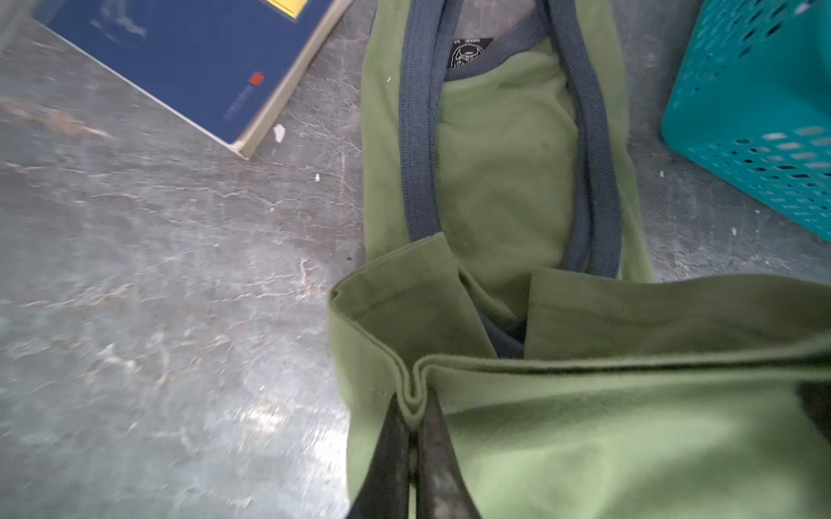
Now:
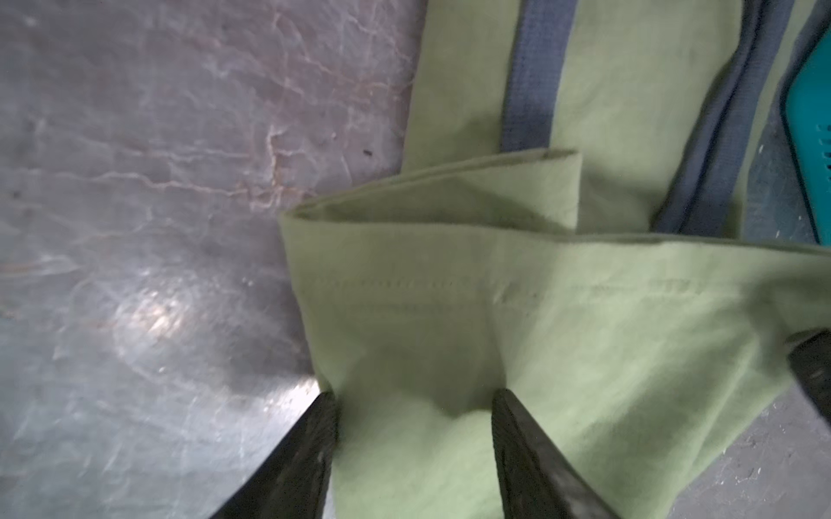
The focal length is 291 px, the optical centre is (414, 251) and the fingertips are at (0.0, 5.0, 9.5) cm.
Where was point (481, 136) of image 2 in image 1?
[397, 236]
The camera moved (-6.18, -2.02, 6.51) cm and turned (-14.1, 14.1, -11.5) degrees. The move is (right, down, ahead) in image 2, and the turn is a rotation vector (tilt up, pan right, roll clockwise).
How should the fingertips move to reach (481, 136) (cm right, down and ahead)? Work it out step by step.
Match in image 1: (397, 236)
Lens distortion: small
Corrected for the turn = (397, 236) rotated by (14.1, -14.1, 11.5) degrees = (331, 148)
Parallax in x = 331 - 481 = -150 px
Pixels from centre = 331 - 414 = -83 px
Depth = (focal length * move right - pixels from centre * move ahead) / parallax = (291 * (-6.18) - (-83) * 6.51) / (-150) = (-1798.38 - (-540.33)) / (-150) = -1258.05 / (-150) = 8.4 cm
Right of the camera: about 1.9 cm
Down from the camera: about -3.1 cm
From the fingertips = (right, down, depth) - fingertips = (1.9, -3.1, 8.4) - (0.0, 5.0, 9.5) = (1.9, -8.1, -1.1) cm
Would the fingertips close on that exact spot? no
